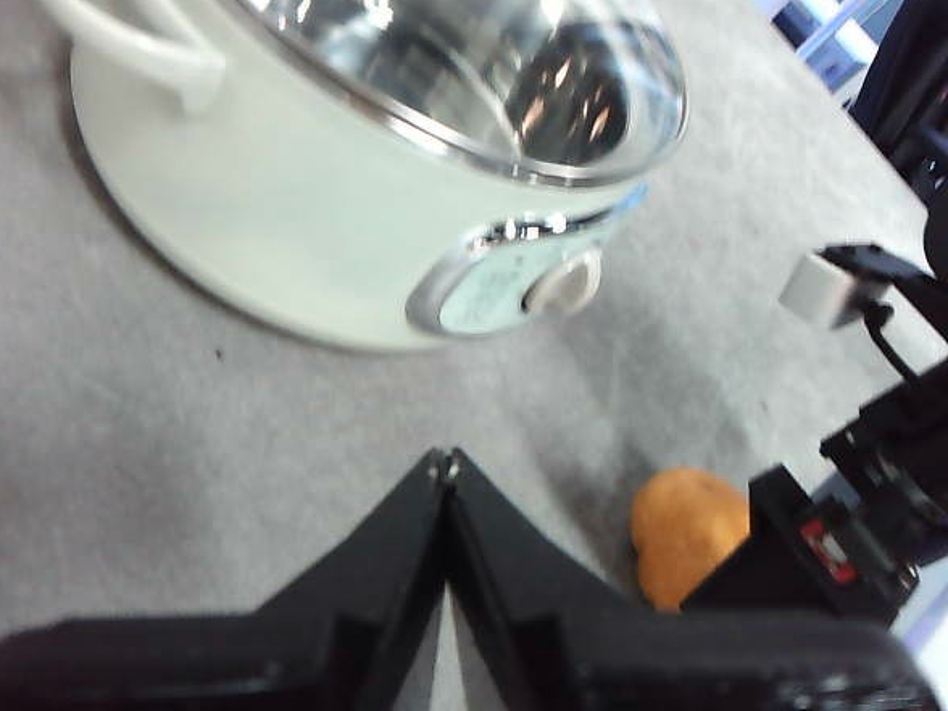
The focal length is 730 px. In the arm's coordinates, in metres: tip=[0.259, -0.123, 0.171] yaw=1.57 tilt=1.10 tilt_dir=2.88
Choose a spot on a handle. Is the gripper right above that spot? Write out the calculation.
Handle: at (191, 70)
Where the gripper would land: (223, 684)
Gap right in the image ≈ -0.067 m
Gap up in the image ≈ 0.141 m
Image right, in the arm's axes = (cos(yaw), sin(yaw)) = (cos(1.57), sin(1.57)) = (0.001, 1.000)
Image up, in the arm's axes = (-sin(yaw), cos(yaw)) = (-1.000, 0.001)
Move = gap right × image right + gap up × image up = -0.067 × (0.001, 1.000) + 0.141 × (-1.000, 0.001) = (-0.141, -0.067) m
Goal = tip + move = (0.259, -0.123) + (-0.141, -0.067) = (0.118, -0.190) m
Length of the move = √((-0.141)² + (-0.067)²) = 0.156 m
Lined up (within 0.02 m)? 0.156 ≥ 0.02, so no
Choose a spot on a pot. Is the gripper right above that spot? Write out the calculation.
Pot: at (384, 139)
Where the gripper would land: (223, 684)
Gap right in the image ≈ -0.007 m (as if seen from straight overhead; perspective puts the point's pixel right of the landing spot)
Gap up in the image ≈ 0.125 m
Image right, in the arm's axes = (cos(yaw), sin(yaw)) = (cos(1.57), sin(1.57)) = (0.001, 1.000)
Image up, in the arm's axes = (-sin(yaw), cos(yaw)) = (-1.000, 0.001)
Move = gap right × image right + gap up × image up = -0.007 × (0.001, 1.000) + 0.125 × (-1.000, 0.001) = (-0.125, -0.007) m
Goal = tip + move = (0.259, -0.123) + (-0.125, -0.007) = (0.134, -0.130) m
Length of the move = √((-0.125)² + (-0.007)²) = 0.125 m
Lined up (within 0.02 m)? 0.125 ≥ 0.02, so no
